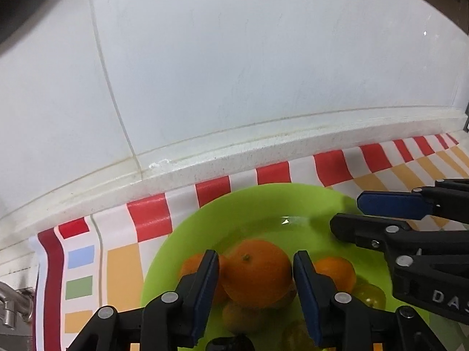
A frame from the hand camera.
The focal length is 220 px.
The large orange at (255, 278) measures 3.6 cm across.
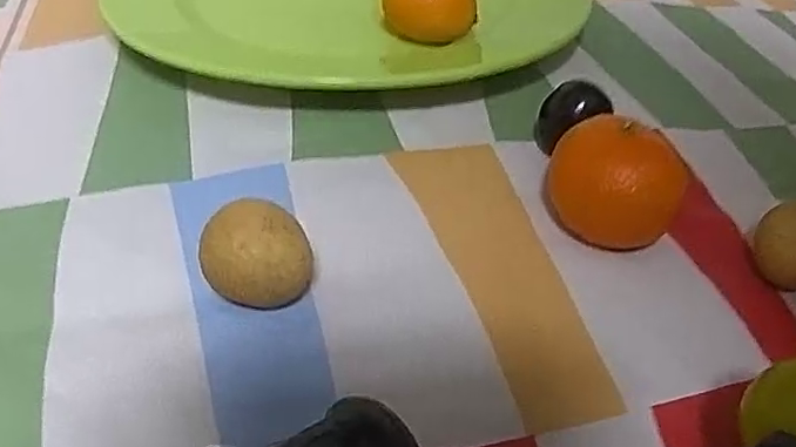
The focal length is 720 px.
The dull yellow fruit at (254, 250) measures 2.8 cm across.
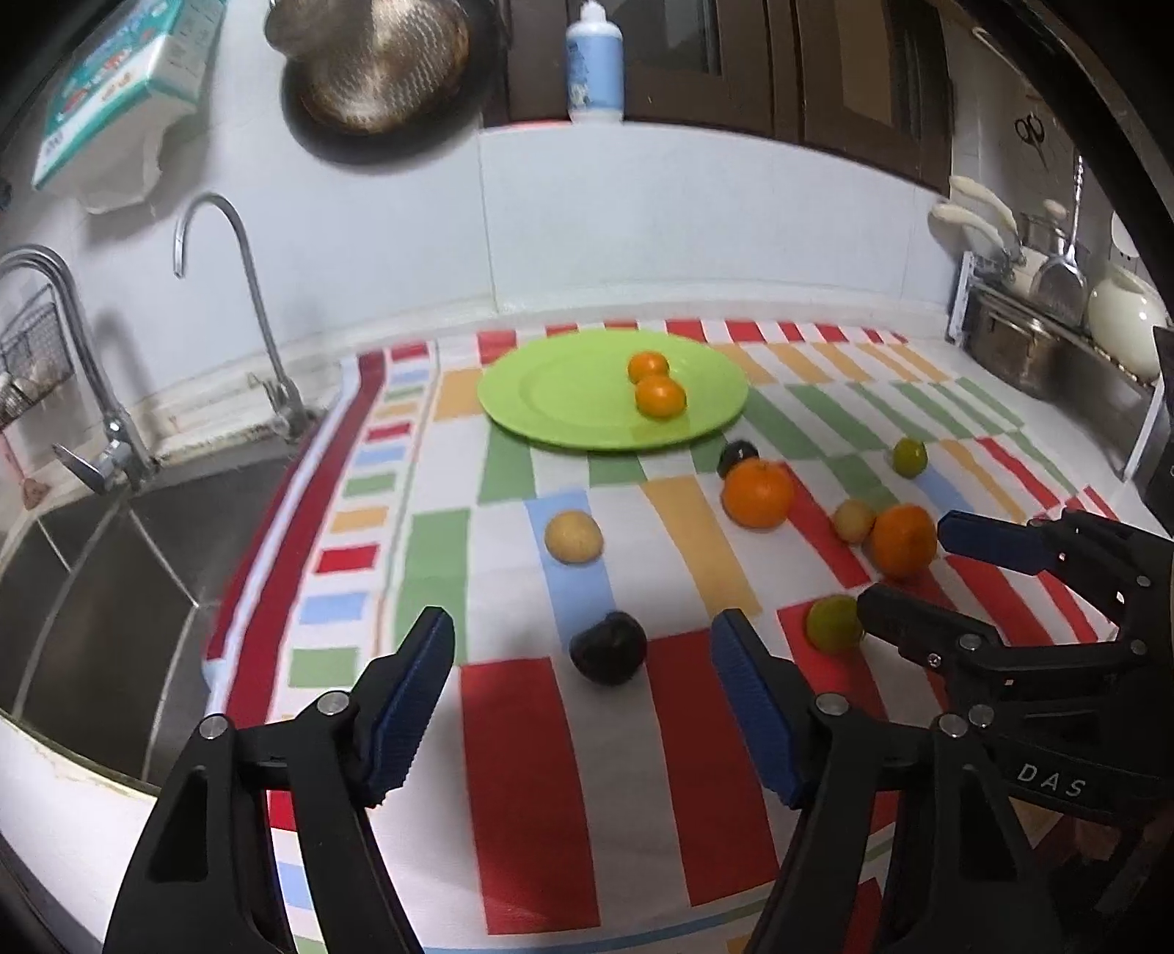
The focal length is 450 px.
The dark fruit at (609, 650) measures 2.9 cm across.
